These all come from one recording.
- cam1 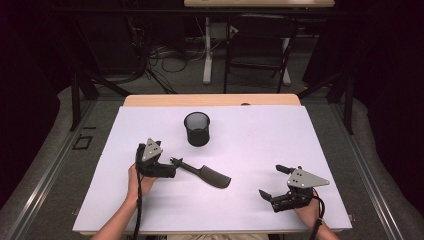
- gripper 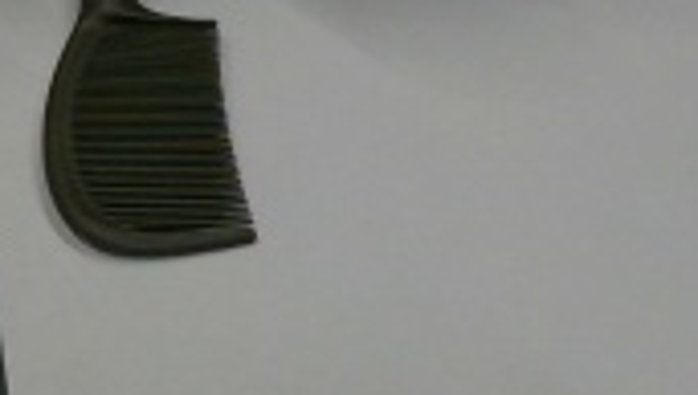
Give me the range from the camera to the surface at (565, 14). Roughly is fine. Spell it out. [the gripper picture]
Thirty-three centimetres.
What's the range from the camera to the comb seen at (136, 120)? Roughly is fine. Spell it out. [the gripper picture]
Twenty-six centimetres.
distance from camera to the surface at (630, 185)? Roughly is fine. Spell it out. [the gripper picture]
Twenty-five centimetres.
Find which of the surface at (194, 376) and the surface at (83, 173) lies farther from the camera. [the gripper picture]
The surface at (83, 173).
